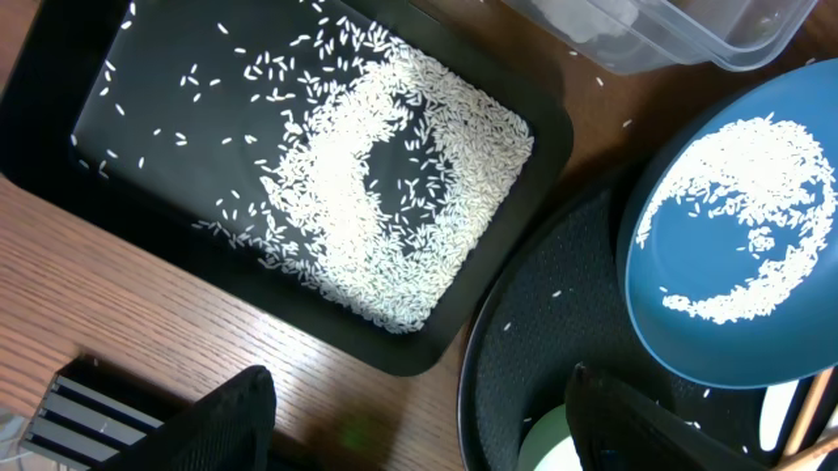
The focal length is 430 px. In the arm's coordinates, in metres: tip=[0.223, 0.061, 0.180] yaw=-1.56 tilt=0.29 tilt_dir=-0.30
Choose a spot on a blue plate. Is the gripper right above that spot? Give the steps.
Blue plate: pixel (773, 347)
Spot straight below the gripper: (396, 238)
Gap right in the image ≈ 0.262 m
Gap up in the image ≈ -0.075 m
Image right, in the arm's axes = (cos(yaw), sin(yaw)) = (cos(-1.56), sin(-1.56)) = (0.011, -1.000)
Image up, in the arm's axes = (-sin(yaw), cos(yaw)) = (1.000, 0.011)
Move = gap right × image right + gap up × image up = 0.262 × (0.011, -1.000) + (-0.075) × (1.000, 0.011) = (-0.072, -0.263) m
Target = tip + move = (0.223, 0.061) + (-0.072, -0.263) = (0.151, -0.202) m
Distance to move = √((-0.072)² + (-0.263)²) = 0.273 m
Lined up (within 0.02 m)? 0.273 ≥ 0.02, so no
